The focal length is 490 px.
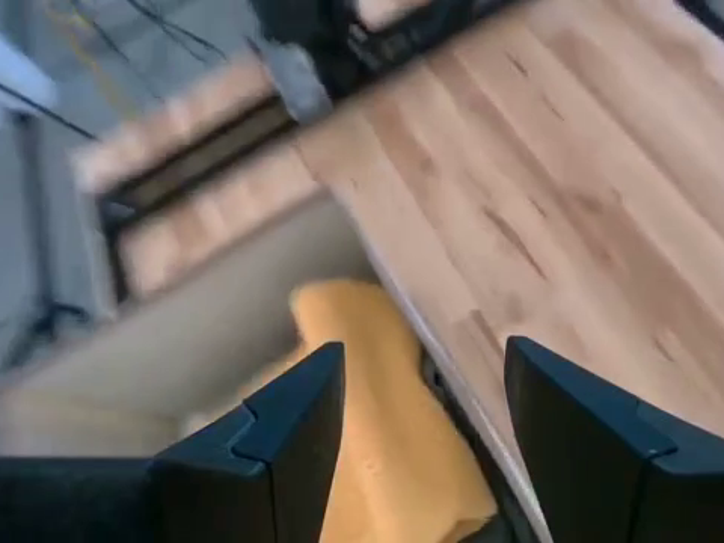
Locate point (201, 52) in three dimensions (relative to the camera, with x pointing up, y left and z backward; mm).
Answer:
(924, 674, -2091)

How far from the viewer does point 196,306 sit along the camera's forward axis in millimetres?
357

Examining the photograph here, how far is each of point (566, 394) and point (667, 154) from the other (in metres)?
0.492

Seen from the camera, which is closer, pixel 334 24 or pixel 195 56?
pixel 334 24

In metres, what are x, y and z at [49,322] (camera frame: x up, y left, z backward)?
(-0.183, 1.129, -1.810)

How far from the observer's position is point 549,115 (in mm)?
522

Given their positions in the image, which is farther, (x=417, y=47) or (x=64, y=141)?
(x=64, y=141)

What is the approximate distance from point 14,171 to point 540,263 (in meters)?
2.460

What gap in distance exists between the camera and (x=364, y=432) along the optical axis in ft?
0.879

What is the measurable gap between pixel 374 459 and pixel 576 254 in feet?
1.006

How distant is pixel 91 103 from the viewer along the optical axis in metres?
2.189

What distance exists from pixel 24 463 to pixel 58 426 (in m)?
0.409

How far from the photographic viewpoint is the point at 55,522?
3.7cm

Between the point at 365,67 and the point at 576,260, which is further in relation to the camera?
the point at 365,67

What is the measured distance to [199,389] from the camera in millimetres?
441

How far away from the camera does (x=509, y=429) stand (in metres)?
0.425

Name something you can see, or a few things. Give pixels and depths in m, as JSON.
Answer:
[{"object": "towel", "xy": [371, 415], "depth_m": 0.274}]

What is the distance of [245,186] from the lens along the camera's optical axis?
0.598 meters
